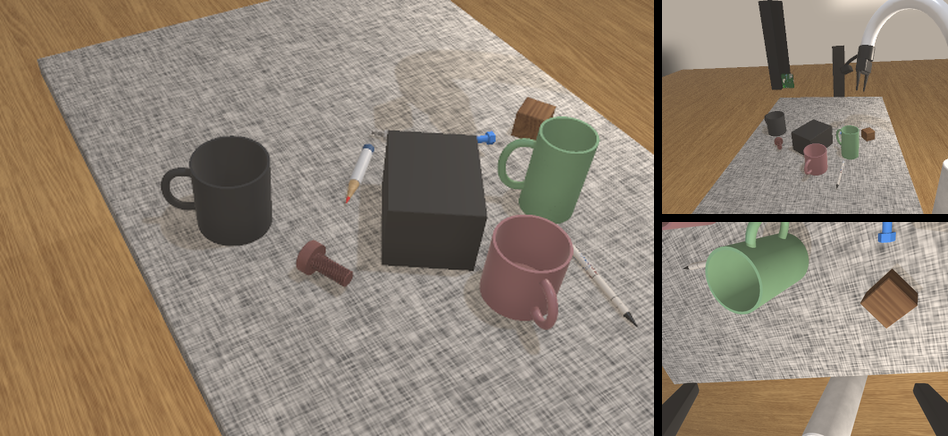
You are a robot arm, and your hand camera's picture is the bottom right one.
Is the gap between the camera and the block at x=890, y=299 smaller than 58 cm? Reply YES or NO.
YES.
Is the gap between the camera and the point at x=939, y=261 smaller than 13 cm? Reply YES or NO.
NO.
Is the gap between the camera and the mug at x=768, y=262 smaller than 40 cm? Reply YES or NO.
YES.
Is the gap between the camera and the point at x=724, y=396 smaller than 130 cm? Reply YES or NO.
NO.
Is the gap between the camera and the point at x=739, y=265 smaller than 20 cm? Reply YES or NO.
NO.
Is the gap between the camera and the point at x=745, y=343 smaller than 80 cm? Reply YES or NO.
YES.
